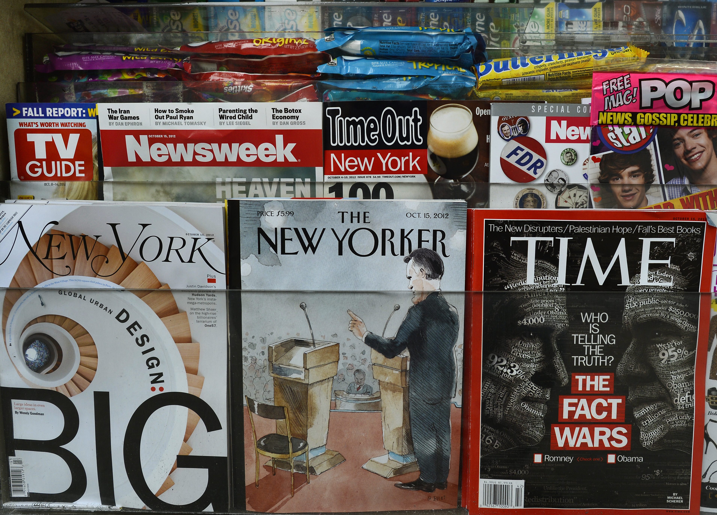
> longest dimension the purple skittles wrapper located at (104,62)
1: 27.9 centimetres
2: 13.8 centimetres
2
> What's the straight distance from the newsweek magazine located at (211,151) over to the purple skittles wrapper located at (104,62)?
1: 13.6 centimetres
2: 8.3 centimetres
1
